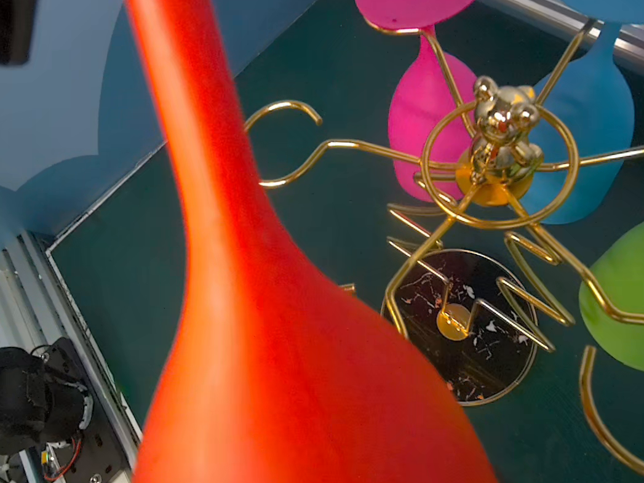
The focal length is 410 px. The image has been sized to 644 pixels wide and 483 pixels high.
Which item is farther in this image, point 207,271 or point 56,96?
point 56,96

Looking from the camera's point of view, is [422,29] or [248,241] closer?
[248,241]

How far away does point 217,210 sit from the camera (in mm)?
59

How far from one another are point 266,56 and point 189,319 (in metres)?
0.707

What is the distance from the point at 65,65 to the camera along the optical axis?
58.2 cm

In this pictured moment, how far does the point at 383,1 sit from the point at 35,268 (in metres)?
0.654

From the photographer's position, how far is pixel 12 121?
1.892ft

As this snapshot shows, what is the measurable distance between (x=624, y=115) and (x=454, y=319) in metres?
0.234

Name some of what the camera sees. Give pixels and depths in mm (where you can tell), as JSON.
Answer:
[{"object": "pink glass", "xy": [420, 103]}, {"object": "rack", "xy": [499, 123], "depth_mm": 168}, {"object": "blue glass", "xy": [582, 131]}]

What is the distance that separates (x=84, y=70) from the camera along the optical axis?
0.601m

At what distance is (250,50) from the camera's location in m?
0.756

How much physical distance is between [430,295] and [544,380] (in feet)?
0.433

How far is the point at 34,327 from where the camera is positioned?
0.594 metres

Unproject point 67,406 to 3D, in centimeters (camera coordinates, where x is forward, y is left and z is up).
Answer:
(48.3, 30.4, -18.4)

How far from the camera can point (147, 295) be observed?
1.865ft

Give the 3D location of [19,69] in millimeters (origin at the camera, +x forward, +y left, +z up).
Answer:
(548, 406, 215)

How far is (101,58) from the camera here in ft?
1.989
